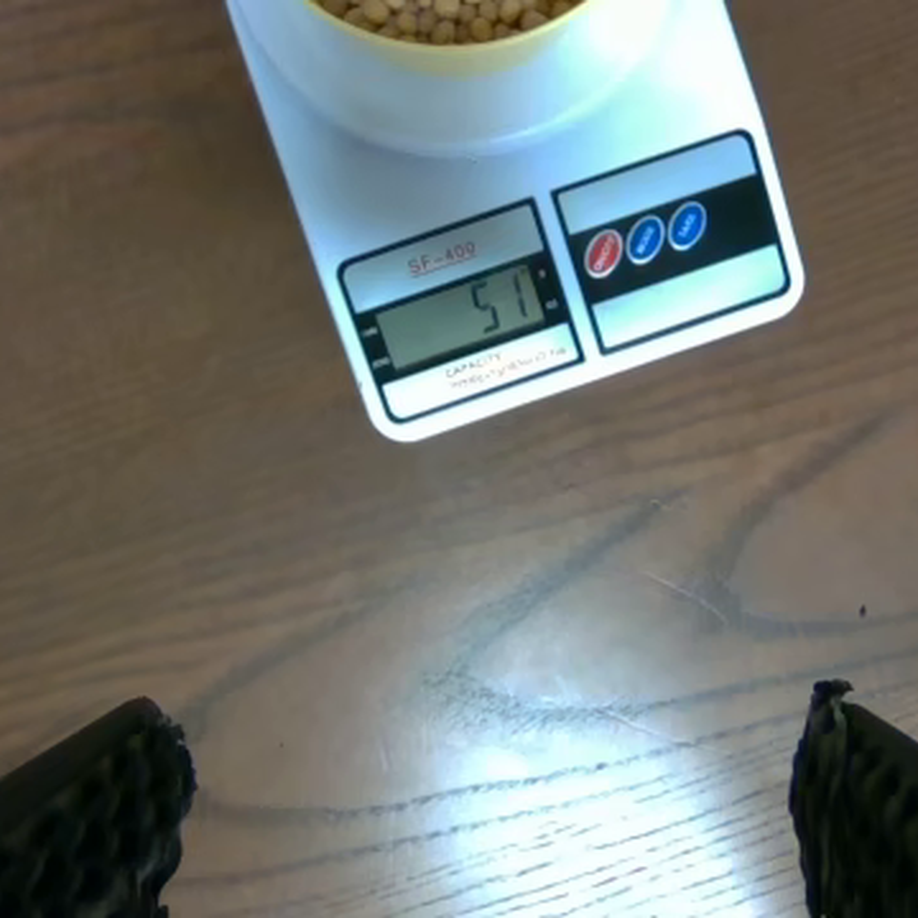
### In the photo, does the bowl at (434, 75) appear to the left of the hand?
Yes.

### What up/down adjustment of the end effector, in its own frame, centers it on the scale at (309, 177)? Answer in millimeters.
38 mm up.

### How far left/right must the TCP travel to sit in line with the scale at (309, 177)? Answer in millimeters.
59 mm left.

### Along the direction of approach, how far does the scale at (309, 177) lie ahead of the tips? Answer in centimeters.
20.4 cm.

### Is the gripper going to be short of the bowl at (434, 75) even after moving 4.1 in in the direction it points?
Yes.

